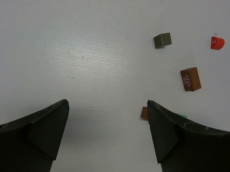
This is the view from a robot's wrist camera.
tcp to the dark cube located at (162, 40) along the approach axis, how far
That'd be 22.3 cm.
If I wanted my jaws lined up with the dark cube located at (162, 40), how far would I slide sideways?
Best guess: 12.5 cm right.
